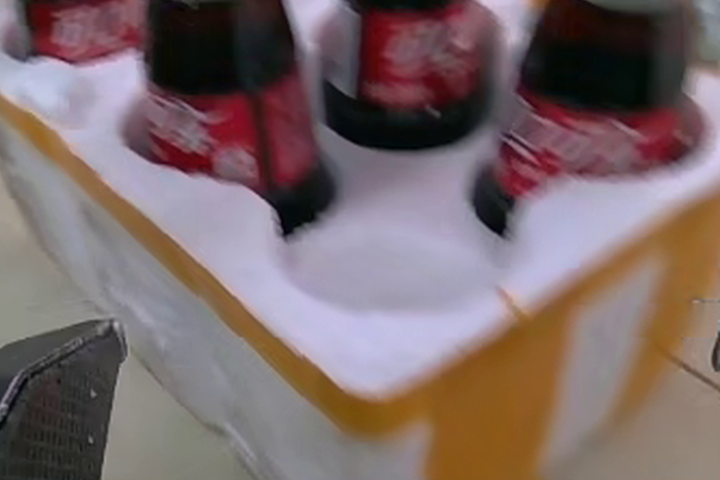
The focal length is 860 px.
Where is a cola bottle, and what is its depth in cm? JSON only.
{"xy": [228, 113], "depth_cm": 23.7}
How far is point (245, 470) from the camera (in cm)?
28.7
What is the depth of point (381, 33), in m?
0.27
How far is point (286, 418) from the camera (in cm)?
21.6
